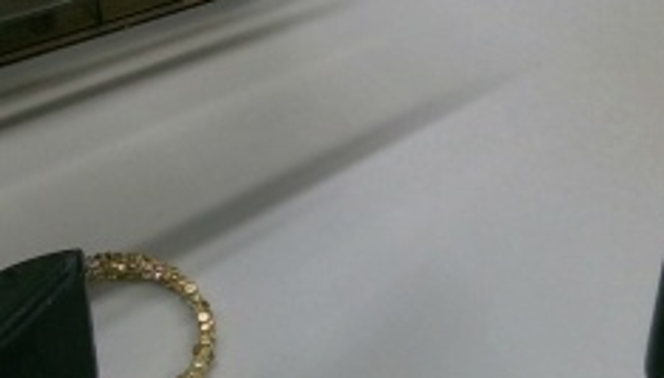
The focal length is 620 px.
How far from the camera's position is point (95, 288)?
6.00 inches

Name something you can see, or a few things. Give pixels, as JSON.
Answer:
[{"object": "gold bracelet", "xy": [168, 345]}]

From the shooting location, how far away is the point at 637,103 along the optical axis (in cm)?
24.0

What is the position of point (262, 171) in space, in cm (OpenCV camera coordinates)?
(-2.1, -0.5, 18.8)

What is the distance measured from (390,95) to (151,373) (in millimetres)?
129

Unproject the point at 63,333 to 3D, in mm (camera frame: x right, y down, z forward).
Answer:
(-35, 19, 77)

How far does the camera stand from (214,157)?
0.623 ft

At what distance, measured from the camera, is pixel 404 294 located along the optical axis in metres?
0.165

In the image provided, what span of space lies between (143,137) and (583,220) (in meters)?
0.139

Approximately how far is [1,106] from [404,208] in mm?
130

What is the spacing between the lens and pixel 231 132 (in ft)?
0.652

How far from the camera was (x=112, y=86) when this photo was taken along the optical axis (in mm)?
205

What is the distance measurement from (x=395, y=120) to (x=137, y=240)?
0.096m

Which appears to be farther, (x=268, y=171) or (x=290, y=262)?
(x=268, y=171)

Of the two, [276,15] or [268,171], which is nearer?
[268,171]

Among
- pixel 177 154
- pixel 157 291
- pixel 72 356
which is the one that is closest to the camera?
pixel 72 356

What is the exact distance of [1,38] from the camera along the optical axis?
19.7 centimetres

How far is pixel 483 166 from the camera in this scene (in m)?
0.204
